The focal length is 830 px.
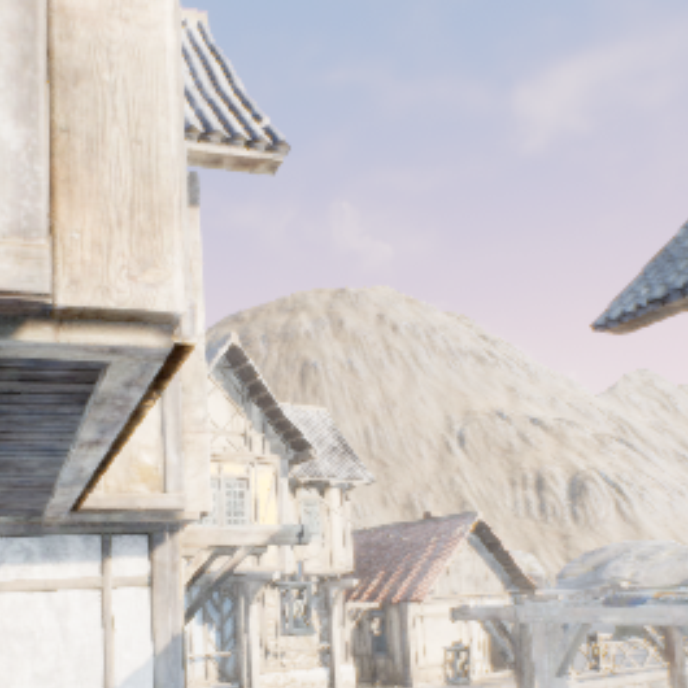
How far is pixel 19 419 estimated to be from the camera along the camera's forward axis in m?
3.08

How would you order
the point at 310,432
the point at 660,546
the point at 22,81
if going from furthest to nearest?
the point at 660,546, the point at 310,432, the point at 22,81

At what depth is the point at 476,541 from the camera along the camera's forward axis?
3082 cm

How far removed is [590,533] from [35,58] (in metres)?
76.7

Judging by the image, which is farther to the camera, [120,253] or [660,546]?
[660,546]

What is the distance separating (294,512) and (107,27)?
79.7 feet

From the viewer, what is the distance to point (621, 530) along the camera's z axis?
73.8 metres

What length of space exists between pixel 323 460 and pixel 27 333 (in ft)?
83.5

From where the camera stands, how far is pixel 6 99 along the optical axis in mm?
2151

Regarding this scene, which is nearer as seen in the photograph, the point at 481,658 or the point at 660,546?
the point at 481,658

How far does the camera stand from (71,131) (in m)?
2.24

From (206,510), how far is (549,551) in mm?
69342

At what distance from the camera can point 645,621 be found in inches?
348

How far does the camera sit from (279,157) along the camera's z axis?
745 cm

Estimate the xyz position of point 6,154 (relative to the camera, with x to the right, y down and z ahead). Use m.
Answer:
(-0.85, -0.45, 2.11)

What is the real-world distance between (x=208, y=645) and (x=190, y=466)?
16.8m

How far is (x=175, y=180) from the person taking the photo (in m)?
2.31

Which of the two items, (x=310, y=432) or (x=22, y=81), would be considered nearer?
(x=22, y=81)

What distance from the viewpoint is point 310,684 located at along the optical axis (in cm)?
2477

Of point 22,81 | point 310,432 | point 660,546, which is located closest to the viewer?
point 22,81

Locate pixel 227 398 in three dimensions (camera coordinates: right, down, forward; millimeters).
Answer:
(-3162, 1559, 21799)

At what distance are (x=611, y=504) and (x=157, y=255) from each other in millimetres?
80045

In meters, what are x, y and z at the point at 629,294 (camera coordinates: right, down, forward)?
(2.88, -0.41, 9.09)
